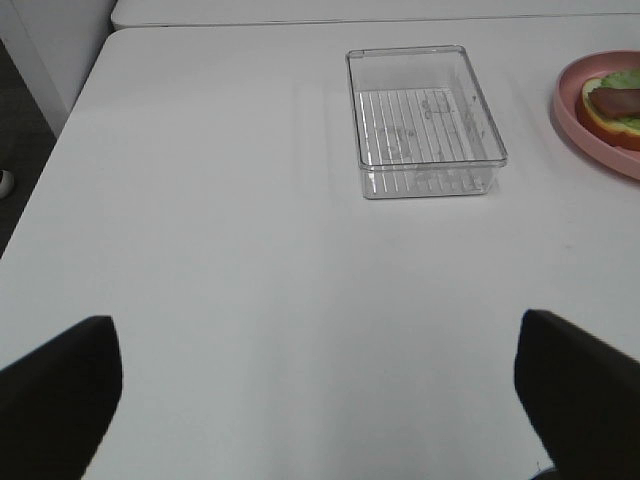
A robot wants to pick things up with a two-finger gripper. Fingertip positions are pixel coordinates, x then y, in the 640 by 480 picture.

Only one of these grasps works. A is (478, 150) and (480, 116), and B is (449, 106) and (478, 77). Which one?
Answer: B

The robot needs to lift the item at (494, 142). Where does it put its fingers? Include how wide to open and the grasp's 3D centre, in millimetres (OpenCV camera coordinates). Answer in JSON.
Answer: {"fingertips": [[443, 108], [503, 122]], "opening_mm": 63, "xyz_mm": [163, -109, 524]}

